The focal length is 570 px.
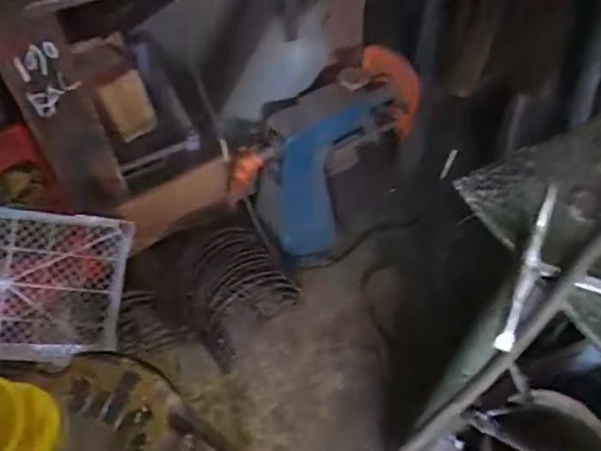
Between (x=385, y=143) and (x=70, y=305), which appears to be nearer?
(x=70, y=305)

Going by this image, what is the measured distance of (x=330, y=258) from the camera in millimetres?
1537

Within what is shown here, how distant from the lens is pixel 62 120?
107.4cm

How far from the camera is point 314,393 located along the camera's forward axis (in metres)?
1.32

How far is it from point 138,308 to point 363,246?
59.3 centimetres

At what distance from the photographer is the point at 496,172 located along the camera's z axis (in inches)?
19.88

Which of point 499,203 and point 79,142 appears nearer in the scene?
point 499,203

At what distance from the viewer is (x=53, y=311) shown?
1.06 metres

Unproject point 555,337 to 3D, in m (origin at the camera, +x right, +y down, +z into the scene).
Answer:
(0.477, 0.210, 1.072)

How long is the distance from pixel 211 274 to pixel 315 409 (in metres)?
0.39

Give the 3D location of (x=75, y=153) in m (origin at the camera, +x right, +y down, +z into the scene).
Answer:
(-0.440, -0.140, 1.116)

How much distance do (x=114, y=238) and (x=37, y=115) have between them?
0.875 ft

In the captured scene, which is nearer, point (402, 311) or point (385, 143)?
point (402, 311)

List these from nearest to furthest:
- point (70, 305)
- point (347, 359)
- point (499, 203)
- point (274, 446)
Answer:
point (499, 203)
point (70, 305)
point (274, 446)
point (347, 359)

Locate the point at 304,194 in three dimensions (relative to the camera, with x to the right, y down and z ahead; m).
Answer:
(0.011, -0.076, 1.391)

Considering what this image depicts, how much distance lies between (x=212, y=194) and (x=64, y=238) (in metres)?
0.41

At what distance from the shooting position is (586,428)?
1.00 m

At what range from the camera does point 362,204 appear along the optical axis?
5.275ft

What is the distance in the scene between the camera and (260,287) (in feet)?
4.36

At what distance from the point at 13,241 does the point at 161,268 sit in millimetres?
430

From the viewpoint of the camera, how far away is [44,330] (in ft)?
3.47

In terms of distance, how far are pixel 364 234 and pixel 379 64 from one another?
0.45m

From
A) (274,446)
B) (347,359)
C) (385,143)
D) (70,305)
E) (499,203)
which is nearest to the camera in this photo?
(499,203)
